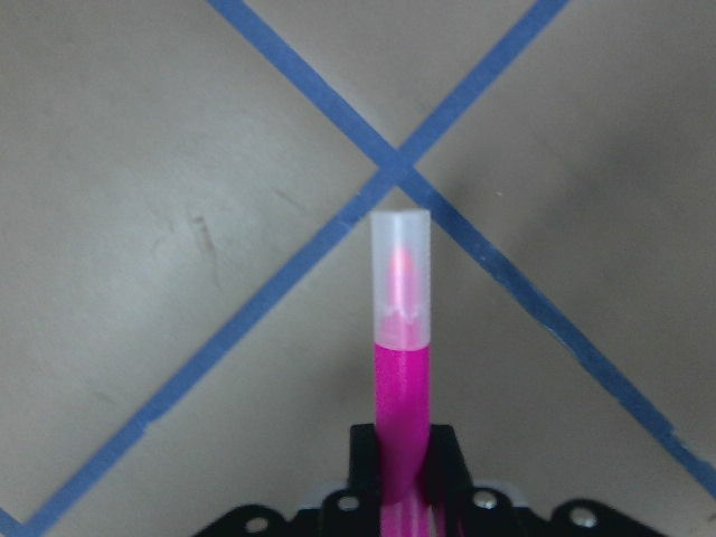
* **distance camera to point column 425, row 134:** 21.4 cm
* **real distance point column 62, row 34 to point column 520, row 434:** 25.7 cm
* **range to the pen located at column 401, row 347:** 13.8 cm
